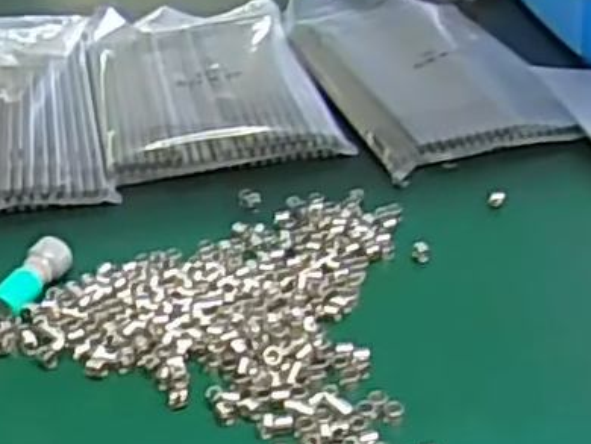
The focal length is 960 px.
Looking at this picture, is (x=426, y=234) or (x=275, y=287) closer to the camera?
(x=275, y=287)

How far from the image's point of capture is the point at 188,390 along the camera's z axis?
0.52 metres

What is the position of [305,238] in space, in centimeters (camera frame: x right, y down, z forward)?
(0.7, 1.2, 64.2)

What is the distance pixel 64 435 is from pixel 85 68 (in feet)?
1.49

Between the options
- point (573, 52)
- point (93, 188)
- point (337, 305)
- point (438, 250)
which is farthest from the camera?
point (573, 52)

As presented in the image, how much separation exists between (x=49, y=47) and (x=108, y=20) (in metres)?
0.11

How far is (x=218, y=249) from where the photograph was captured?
2.073ft

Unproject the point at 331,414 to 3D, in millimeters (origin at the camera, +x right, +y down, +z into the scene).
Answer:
(19, 101, 492)

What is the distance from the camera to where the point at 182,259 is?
622 mm

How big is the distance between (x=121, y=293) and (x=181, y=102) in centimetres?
25.9

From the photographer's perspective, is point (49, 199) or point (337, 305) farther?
point (49, 199)

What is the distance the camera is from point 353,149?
75.1 cm

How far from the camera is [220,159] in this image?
29.14 inches

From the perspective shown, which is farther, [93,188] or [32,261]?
[93,188]

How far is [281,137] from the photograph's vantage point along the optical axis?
754mm

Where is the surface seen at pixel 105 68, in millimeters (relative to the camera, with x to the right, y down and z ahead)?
(-169, -134, 871)

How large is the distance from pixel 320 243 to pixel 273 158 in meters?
0.13

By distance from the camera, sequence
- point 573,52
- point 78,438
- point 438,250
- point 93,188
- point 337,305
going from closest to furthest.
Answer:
point 78,438 < point 337,305 < point 438,250 < point 93,188 < point 573,52

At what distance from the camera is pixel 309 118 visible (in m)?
0.77

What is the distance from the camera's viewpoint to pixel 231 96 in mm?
812

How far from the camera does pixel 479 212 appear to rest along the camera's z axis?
2.227 feet

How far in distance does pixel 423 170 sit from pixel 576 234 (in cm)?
13.1

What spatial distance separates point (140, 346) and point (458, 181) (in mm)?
288
